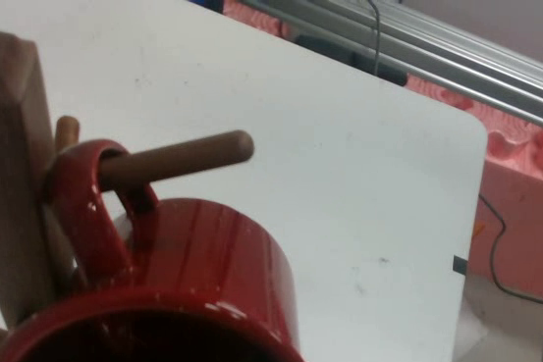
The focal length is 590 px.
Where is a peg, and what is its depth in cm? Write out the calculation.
Position in the image: (178, 162)
Edges: (100, 177), (252, 144)
Size in the image = √((252 - 100)² + (177 - 144)²) = 156 px
True size ≈ 4.6 cm
Distance from the camera = focal length × true size / size in the image = 590 × 4.6 / 156 = 17.4 cm
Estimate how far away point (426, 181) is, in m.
0.60
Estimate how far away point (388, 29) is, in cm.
82.8
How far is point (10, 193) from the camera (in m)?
0.17
